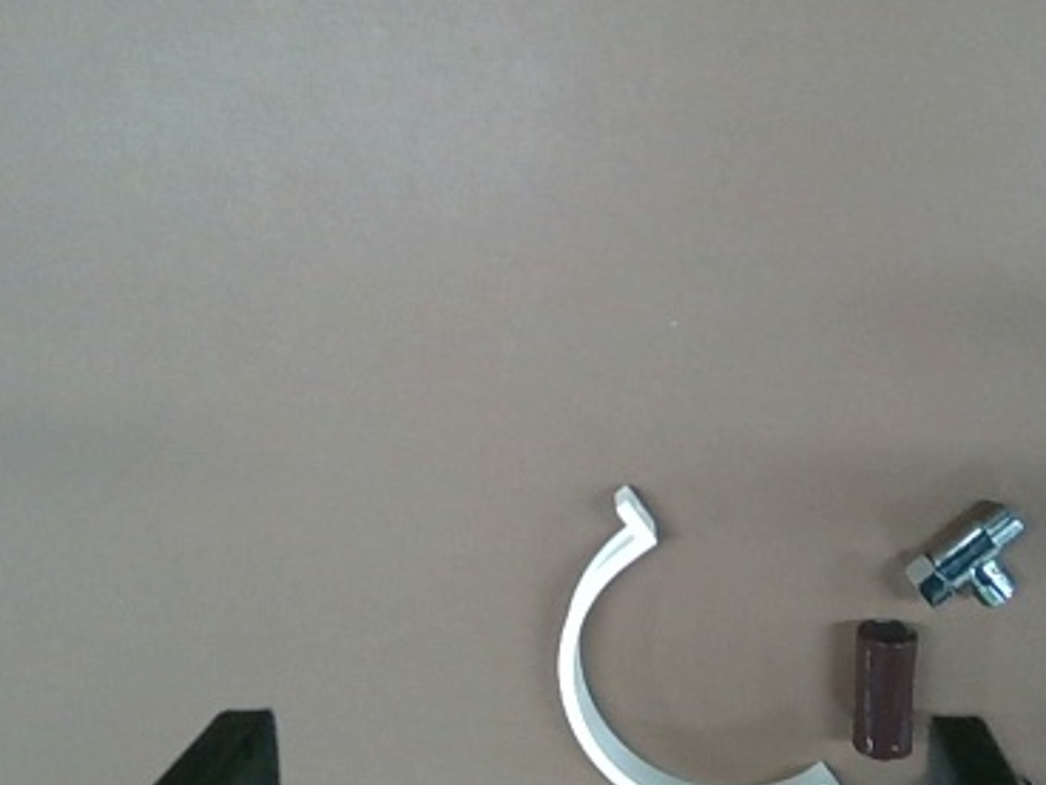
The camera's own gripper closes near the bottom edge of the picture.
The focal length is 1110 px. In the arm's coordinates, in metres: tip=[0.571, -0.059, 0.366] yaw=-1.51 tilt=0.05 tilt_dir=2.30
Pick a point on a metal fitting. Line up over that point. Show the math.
Metal fitting: at (962, 561)
Where the gripper would land: (681, 398)
Offset right in the image ≈ 0.131 m
Offset up in the image ≈ -0.079 m
Image right, in the arm's axes = (cos(yaw), sin(yaw)) = (cos(-1.51), sin(-1.51)) = (0.061, -0.998)
Image up, in the arm's axes = (-sin(yaw), cos(yaw)) = (0.998, 0.061)
Move = offset right × image right + offset up × image up = 0.131 × (0.061, -0.998) + (-0.079) × (0.998, 0.061) = (-0.071, -0.136) m
Goal = tip + move = (0.571, -0.059) + (-0.071, -0.136) = (0.500, -0.195) m
Distance to move = √((-0.071)² + (-0.136)²) = 0.153 m
Lined up before the move (within 0.02 m)? 0.153 ≥ 0.02, so no
